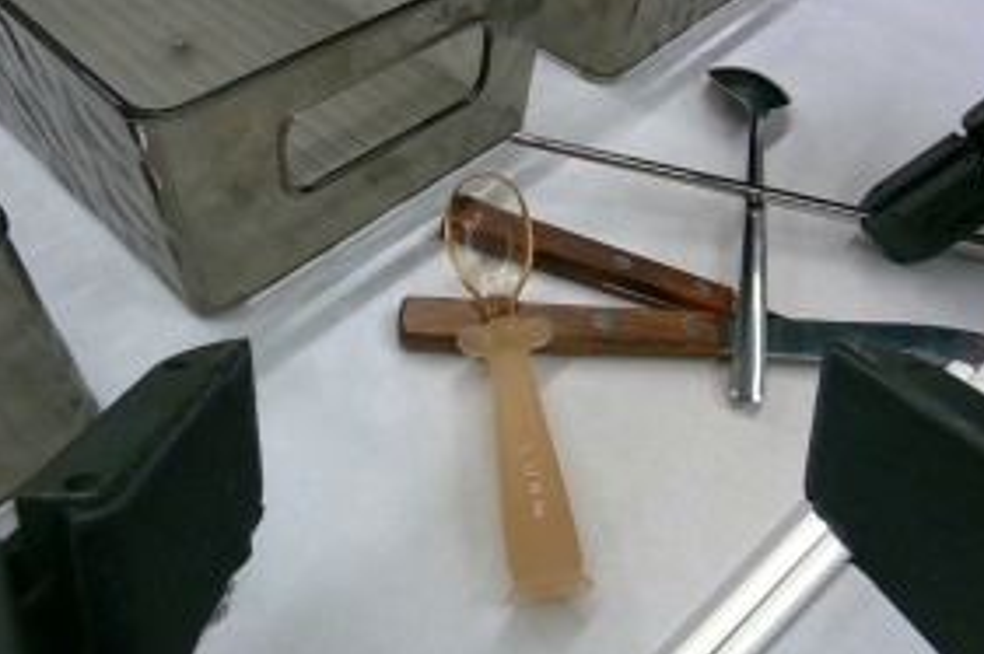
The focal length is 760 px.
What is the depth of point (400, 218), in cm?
26.7
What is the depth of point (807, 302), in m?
0.258
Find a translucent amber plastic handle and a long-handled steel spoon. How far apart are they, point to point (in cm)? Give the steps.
Translucent amber plastic handle: pixel (544, 564), depth ≈ 17.8 cm
Long-handled steel spoon: pixel (747, 85), depth ≈ 31.6 cm
Difference in the image plane ≈ 18.5 cm
Depth difference = 31.6 - 17.8 = 13.8 cm
Distance = √(difference in the image plane² + depth difference²) = √(18.5² + 13.8²) = 23.1 cm
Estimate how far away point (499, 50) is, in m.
0.255
